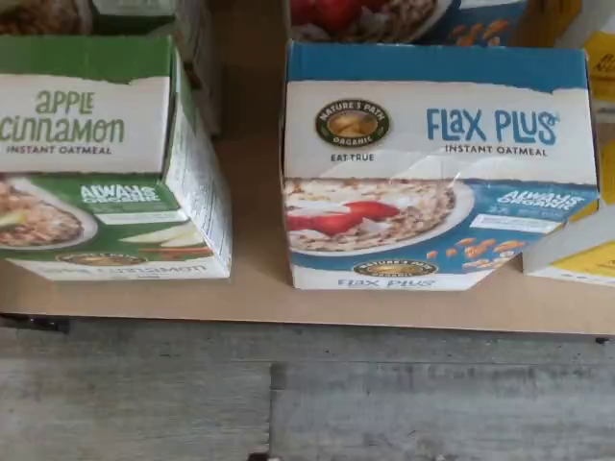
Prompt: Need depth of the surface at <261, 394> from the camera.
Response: From where the picture was taken, the surface at <261, 394> is about 48.1 centimetres away.

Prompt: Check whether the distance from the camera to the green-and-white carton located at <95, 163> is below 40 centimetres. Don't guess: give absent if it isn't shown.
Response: Yes.

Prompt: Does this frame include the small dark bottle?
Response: No.

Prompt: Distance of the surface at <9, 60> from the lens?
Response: Looking through the camera, the surface at <9, 60> is about 23.5 centimetres away.

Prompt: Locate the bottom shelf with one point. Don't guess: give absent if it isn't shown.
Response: <258, 304>

